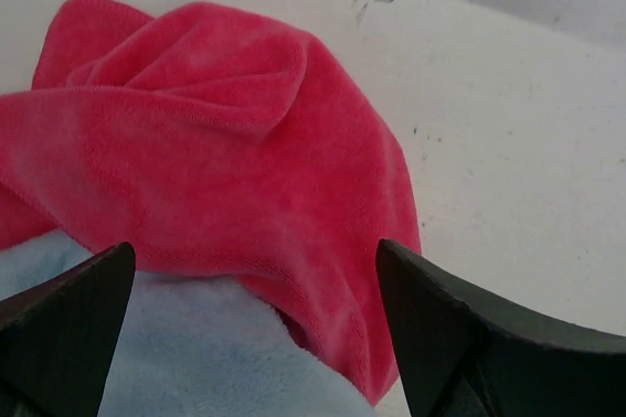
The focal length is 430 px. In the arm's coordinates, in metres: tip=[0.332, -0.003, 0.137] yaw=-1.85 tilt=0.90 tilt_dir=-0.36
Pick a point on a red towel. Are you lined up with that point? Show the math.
Red towel: at (202, 135)
Spot straight below the gripper: (248, 232)
Gap right in the image ~ -0.023 m
Gap up in the image ~ 0.048 m
Image right, in the arm's axes = (cos(yaw), sin(yaw)) = (cos(-1.85), sin(-1.85)) = (-0.276, -0.961)
Image up, in the arm's axes = (-sin(yaw), cos(yaw)) = (0.961, -0.276)
Move = gap right * image right + gap up * image up = -0.023 * (-0.276, -0.961) + 0.048 * (0.961, -0.276) = (0.052, 0.009) m
Goal = tip + move = (0.332, -0.003) + (0.052, 0.009) = (0.384, 0.006) m
Length of the move = sqrt(0.052**2 + 0.009**2) = 0.053 m
Lined up (within 0.02 m)? 0.053 >= 0.02, so no
